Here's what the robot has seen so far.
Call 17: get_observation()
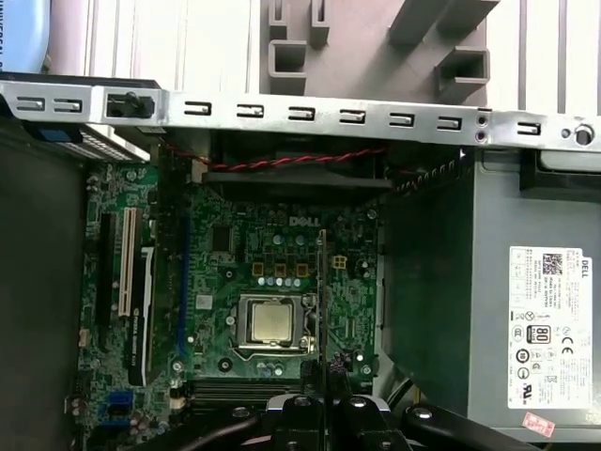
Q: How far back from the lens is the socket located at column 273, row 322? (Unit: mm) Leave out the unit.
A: 306
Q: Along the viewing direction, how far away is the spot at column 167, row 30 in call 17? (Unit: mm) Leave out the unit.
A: 328
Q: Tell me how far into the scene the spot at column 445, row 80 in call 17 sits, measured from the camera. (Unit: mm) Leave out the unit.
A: 325
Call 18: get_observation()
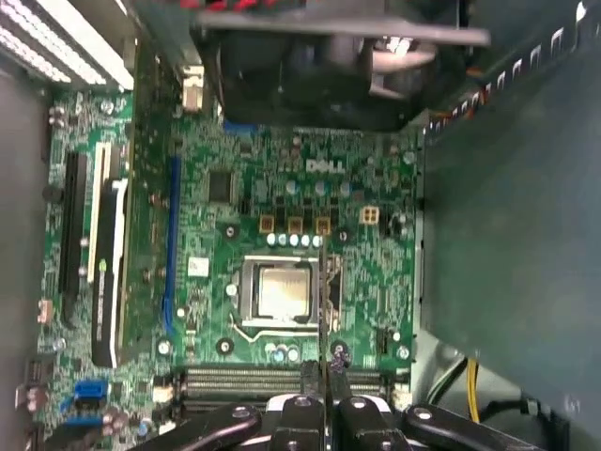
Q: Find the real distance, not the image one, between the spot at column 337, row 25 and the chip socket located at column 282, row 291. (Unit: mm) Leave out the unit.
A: 167
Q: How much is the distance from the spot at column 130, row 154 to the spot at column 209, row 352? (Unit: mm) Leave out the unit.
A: 136
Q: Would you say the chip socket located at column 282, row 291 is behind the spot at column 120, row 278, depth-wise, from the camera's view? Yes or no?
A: Yes
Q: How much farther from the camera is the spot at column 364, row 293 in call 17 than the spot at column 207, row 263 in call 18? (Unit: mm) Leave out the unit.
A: 74
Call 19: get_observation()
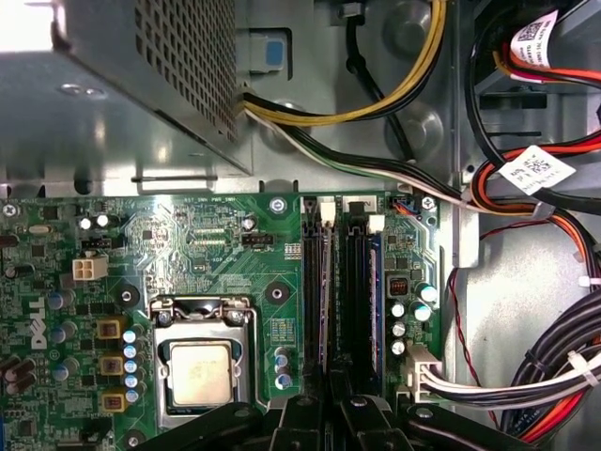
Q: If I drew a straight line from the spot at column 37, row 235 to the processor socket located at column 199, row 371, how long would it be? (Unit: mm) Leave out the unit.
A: 106
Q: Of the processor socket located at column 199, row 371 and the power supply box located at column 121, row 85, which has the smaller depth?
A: power supply box
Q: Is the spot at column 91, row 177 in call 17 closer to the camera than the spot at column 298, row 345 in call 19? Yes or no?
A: No
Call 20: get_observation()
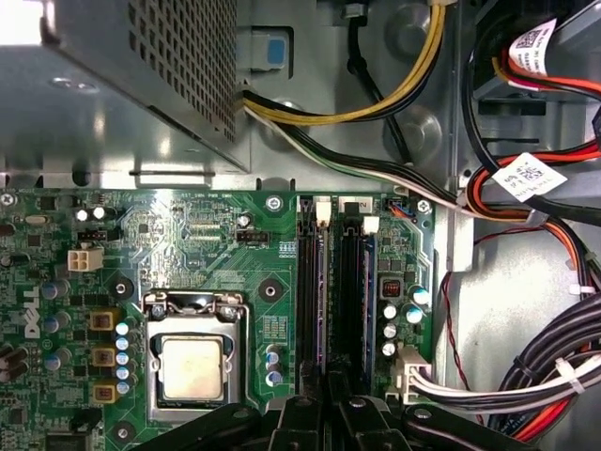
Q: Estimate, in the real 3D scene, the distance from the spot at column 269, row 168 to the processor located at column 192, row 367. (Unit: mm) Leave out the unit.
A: 107
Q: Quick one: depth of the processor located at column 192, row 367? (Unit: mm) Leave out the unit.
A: 182
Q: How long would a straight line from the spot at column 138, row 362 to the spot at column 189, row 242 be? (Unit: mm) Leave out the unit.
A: 66
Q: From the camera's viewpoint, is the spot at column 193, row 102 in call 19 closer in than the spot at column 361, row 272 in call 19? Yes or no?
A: Yes
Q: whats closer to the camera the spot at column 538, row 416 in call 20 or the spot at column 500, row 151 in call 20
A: spot at column 538, row 416 in call 20
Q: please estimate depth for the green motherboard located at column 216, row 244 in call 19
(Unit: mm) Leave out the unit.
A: 184
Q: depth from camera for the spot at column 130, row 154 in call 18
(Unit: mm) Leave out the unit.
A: 173
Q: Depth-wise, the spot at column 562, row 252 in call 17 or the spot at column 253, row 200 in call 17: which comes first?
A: spot at column 562, row 252 in call 17
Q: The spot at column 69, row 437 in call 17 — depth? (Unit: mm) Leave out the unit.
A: 288
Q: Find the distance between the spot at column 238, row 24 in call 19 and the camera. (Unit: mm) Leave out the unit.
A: 160
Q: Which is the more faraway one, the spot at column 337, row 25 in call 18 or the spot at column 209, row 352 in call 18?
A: spot at column 209, row 352 in call 18
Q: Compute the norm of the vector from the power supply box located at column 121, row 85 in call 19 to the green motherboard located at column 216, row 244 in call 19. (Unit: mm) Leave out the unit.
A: 134
